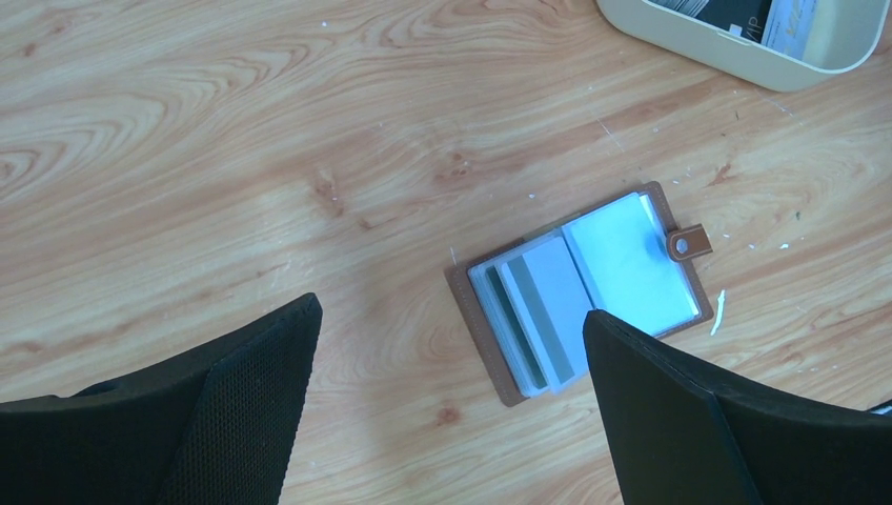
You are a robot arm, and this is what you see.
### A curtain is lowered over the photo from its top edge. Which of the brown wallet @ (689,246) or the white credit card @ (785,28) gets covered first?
The white credit card

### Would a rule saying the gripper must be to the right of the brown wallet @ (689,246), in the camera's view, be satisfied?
No

